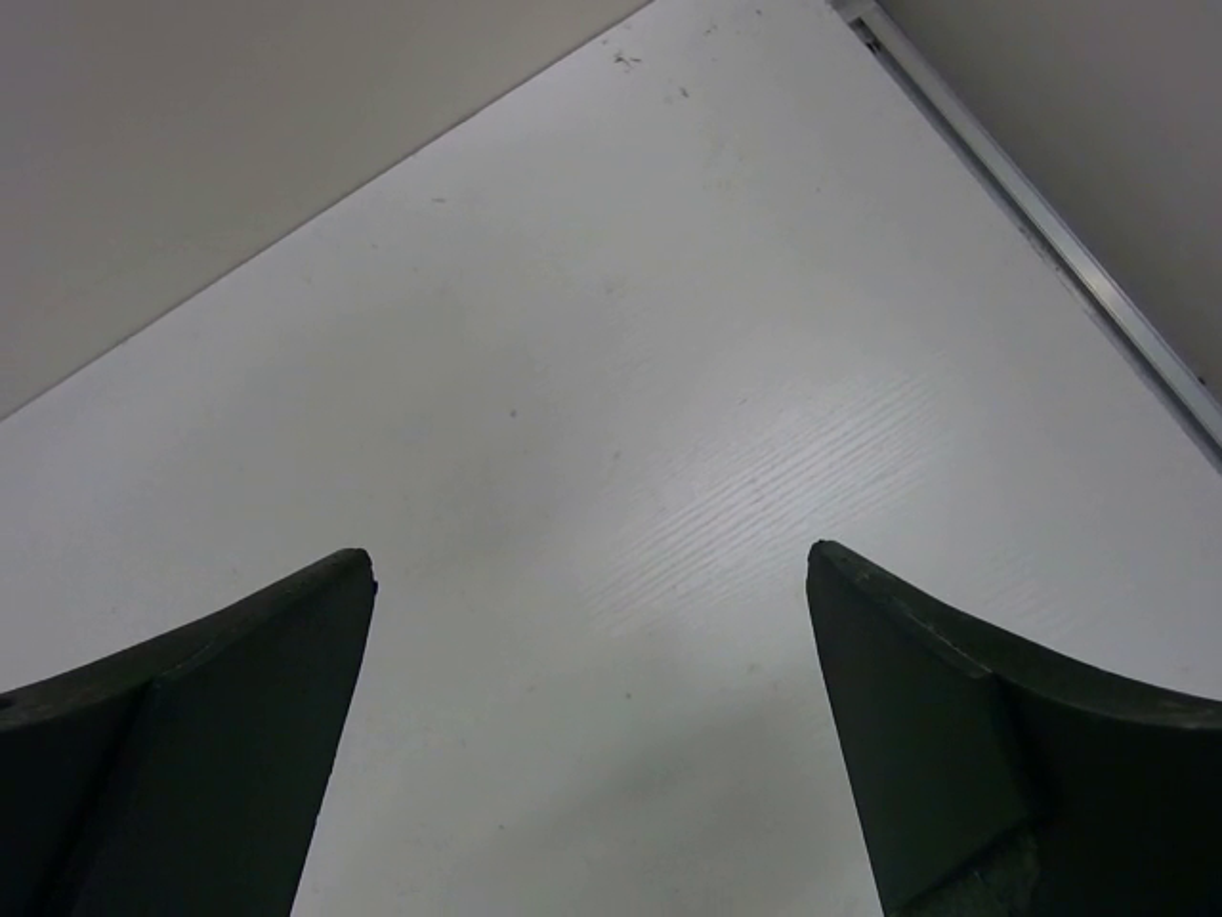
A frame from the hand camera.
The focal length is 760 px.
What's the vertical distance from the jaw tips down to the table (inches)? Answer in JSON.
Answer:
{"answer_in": 8.8}
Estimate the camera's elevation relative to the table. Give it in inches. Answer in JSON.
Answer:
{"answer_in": 14.5}
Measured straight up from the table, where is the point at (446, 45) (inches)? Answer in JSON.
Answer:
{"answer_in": 2.3}
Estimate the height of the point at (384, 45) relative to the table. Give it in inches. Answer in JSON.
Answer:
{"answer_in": 3.1}
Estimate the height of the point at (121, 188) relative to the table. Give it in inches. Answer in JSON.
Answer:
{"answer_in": 3.6}
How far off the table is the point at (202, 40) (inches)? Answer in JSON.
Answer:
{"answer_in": 5.1}
